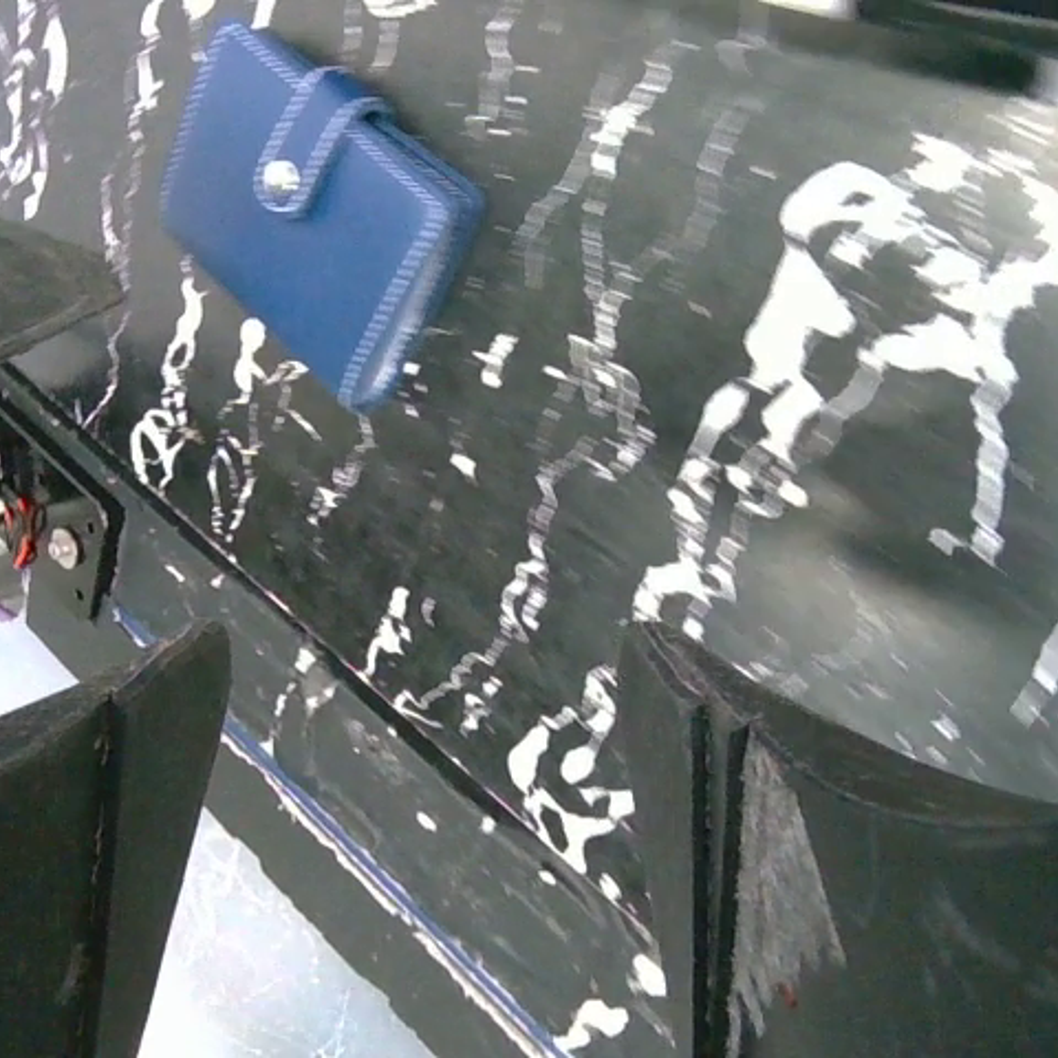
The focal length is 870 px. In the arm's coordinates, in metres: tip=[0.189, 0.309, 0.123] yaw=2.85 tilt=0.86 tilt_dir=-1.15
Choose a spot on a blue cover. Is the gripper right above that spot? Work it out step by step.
Blue cover: pixel (318, 210)
Spot straight below the gripper: (669, 517)
Error right in the picture ≈ -0.101 m
Error up in the picture ≈ 0.080 m
Picture right, in the arm's axes = (cos(yaw), sin(yaw)) = (cos(2.85), sin(2.85)) = (-0.958, 0.287)
Picture up, in the arm's axes = (-sin(yaw), cos(yaw)) = (-0.287, -0.958)
Move = error right × picture right + error up × picture up = -0.101 × (-0.958, 0.287) + 0.080 × (-0.287, -0.958) = (0.074, -0.106) m
Target = tip + move = (0.189, 0.309) + (0.074, -0.106) = (0.263, 0.203) m
Length of the move = √(0.074² + (-0.106)²) = 0.129 m
Lined up (within 0.02 m)? 0.129 ≥ 0.02, so no
